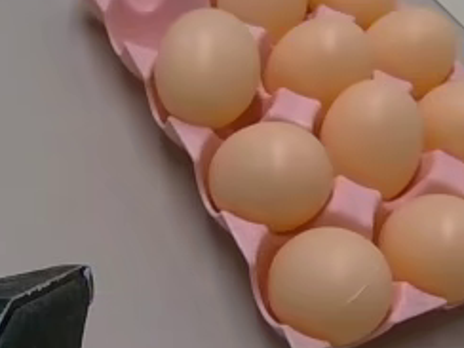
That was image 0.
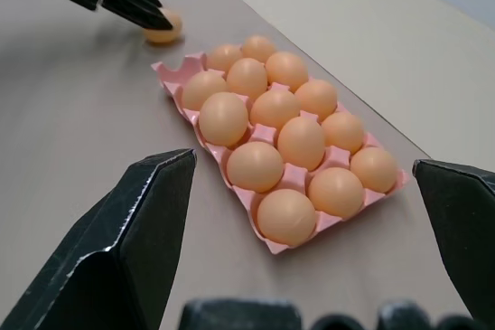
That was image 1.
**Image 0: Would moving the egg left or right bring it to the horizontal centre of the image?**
left

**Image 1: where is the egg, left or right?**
right

